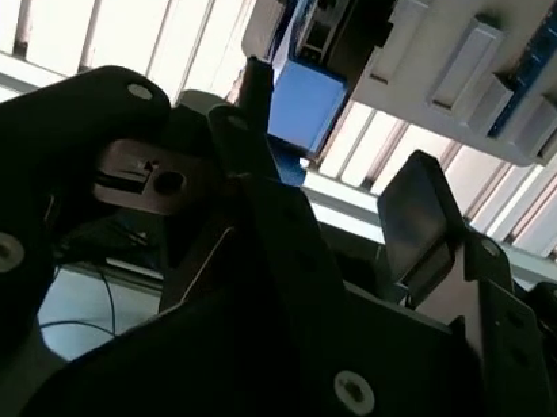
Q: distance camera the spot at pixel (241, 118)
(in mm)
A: 115 mm
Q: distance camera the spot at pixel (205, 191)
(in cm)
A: 10.5 cm
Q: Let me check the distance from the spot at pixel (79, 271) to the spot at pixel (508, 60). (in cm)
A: 123.0 cm
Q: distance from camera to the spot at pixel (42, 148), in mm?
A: 83 mm
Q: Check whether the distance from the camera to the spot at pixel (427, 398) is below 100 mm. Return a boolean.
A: true
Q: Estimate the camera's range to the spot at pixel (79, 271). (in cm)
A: 134.0 cm
